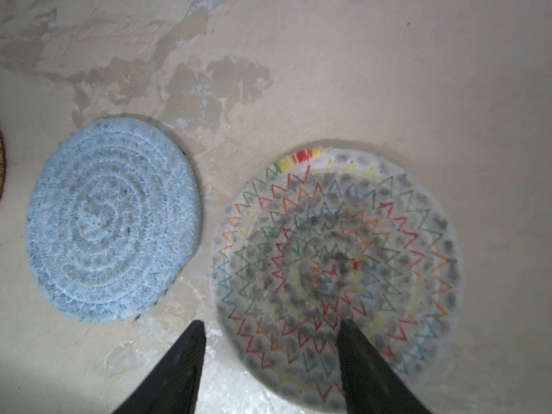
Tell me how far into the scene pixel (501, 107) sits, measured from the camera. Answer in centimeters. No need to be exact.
10 centimeters from the camera.

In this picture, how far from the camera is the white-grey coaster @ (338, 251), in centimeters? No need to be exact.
Roughly 10 centimeters from the viewpoint.

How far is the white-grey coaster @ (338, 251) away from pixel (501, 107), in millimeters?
My estimate is 90 millimeters.

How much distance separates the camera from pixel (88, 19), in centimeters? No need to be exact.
I'd say 15 centimeters.

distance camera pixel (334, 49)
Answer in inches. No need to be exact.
Pixel (334, 49) sits about 5 inches away.

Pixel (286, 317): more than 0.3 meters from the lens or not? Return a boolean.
false

